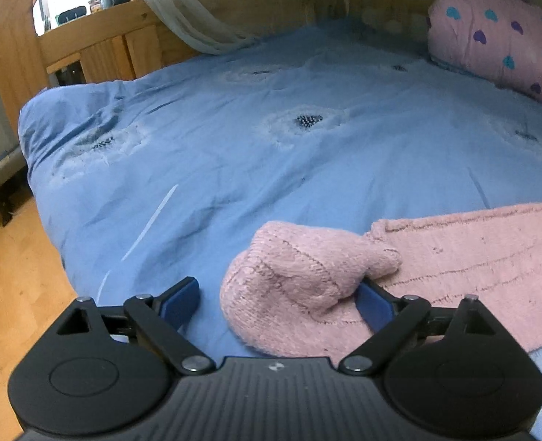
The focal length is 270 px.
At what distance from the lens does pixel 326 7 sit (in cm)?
101.8

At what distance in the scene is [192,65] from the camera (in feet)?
2.021

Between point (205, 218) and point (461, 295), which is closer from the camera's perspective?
point (461, 295)

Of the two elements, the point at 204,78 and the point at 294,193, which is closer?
the point at 294,193

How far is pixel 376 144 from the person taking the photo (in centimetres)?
28.2

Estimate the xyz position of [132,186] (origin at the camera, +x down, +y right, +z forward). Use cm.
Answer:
(-3.5, -14.3, 25.5)

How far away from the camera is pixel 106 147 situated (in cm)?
34.6

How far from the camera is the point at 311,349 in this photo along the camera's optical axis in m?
0.118

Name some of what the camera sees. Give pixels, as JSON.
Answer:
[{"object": "wood floor", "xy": [14, 281]}, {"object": "white net curtain", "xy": [197, 24]}]

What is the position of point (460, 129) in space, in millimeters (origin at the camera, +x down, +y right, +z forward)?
(-129, 269, 306)

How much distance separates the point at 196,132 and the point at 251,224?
20.3 centimetres

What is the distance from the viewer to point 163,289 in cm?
15.8

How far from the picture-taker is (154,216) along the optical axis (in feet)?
0.692

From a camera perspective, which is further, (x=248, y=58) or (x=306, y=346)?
(x=248, y=58)

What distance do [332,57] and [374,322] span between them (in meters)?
0.712

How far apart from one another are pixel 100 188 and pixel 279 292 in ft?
0.796

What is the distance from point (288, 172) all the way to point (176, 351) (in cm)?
20.5

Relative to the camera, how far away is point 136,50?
1.717 feet
